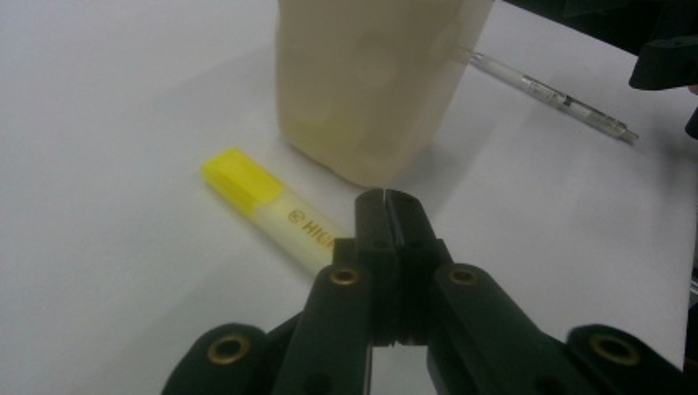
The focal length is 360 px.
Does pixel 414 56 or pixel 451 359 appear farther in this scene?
pixel 414 56

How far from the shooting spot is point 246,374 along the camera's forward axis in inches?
2.05

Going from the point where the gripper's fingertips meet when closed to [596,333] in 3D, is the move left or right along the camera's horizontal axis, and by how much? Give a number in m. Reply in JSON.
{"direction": "right", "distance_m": 0.031}

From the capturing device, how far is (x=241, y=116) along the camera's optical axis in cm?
22.4

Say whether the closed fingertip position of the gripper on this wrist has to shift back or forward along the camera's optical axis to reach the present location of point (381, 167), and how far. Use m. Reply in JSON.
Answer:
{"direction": "forward", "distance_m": 0.065}

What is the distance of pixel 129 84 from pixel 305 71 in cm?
13.8

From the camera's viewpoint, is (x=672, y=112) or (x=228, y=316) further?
(x=672, y=112)

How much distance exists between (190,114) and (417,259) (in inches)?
7.48

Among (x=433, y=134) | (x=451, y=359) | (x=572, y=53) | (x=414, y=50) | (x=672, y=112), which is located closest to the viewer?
(x=451, y=359)

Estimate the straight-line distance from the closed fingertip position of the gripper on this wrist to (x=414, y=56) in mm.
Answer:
65

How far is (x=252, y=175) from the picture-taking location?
178mm

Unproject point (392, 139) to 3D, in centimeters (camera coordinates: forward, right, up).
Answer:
(16.5, 2.0, 2.7)

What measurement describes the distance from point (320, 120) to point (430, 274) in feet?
0.380

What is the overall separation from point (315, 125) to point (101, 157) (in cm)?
11.5

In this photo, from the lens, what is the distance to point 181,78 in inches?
9.40

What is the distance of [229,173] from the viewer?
0.580 feet

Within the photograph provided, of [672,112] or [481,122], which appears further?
[672,112]

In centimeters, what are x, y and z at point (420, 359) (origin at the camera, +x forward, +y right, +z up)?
(14.9, 3.0, -6.8)

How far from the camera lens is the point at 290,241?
16.1 centimetres

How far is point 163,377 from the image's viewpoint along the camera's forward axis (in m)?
0.131

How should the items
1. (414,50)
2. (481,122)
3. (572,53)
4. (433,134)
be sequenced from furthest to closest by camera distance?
(572,53)
(481,122)
(433,134)
(414,50)

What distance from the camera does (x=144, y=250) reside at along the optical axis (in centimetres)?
15.9

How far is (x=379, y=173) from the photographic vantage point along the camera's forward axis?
183 millimetres

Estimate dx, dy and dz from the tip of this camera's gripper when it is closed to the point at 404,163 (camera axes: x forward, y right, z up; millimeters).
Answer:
(75, 19, 25)

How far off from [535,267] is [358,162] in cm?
10.9

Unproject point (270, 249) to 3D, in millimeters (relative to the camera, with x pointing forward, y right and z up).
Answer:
(170, -37, -24)

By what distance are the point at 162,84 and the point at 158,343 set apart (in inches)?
6.58
